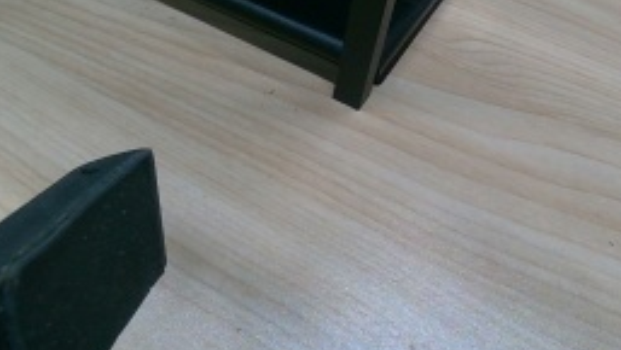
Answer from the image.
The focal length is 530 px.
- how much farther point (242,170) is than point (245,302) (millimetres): 33
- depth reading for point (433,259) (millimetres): 190
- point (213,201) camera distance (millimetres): 194
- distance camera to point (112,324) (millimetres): 80
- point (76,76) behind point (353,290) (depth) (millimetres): 45
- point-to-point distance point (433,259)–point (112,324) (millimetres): 132
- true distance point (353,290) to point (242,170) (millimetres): 63
